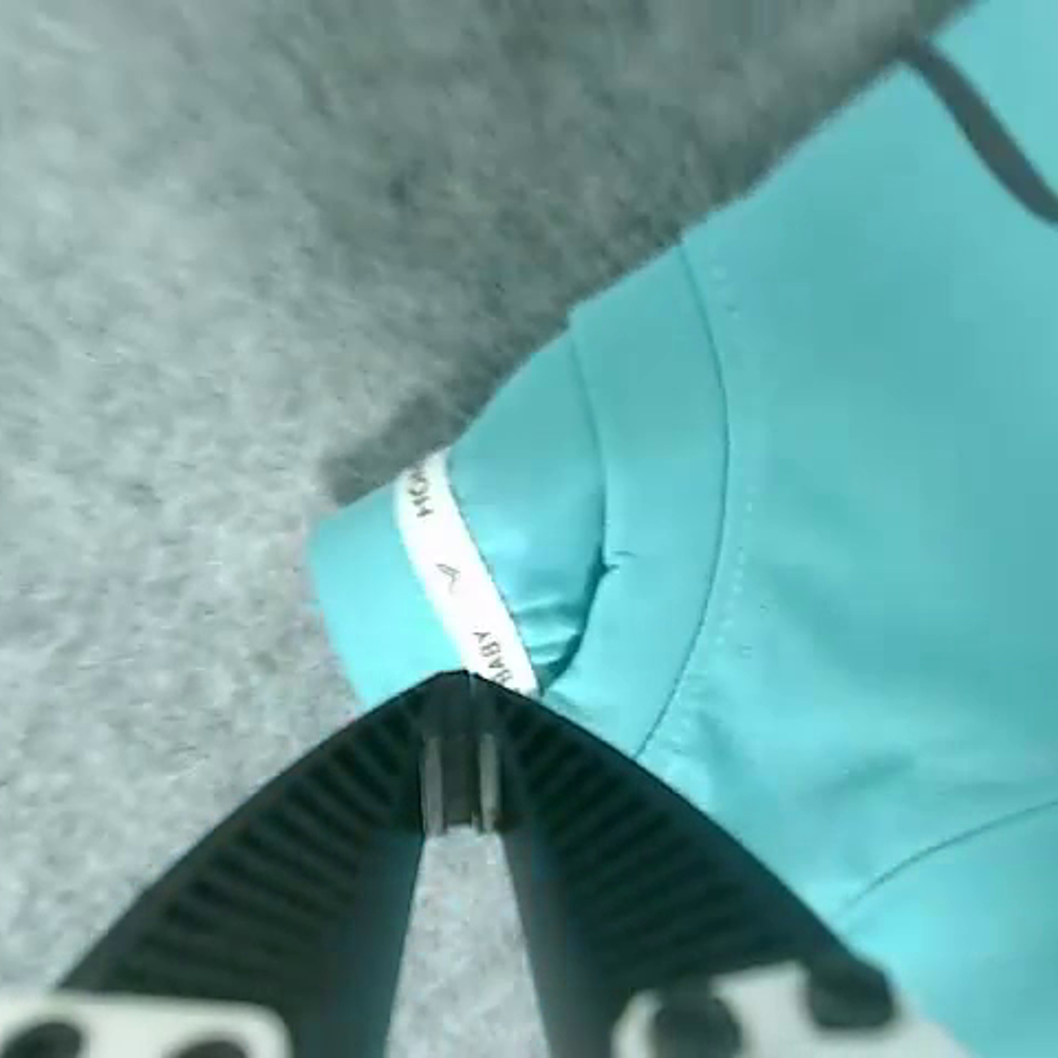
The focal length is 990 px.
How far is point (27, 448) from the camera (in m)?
0.177
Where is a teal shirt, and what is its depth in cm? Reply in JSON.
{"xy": [884, 549], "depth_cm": 16.7}
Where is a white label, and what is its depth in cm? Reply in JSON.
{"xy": [450, 580], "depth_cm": 17.4}
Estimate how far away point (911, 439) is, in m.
0.164
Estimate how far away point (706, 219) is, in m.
0.160
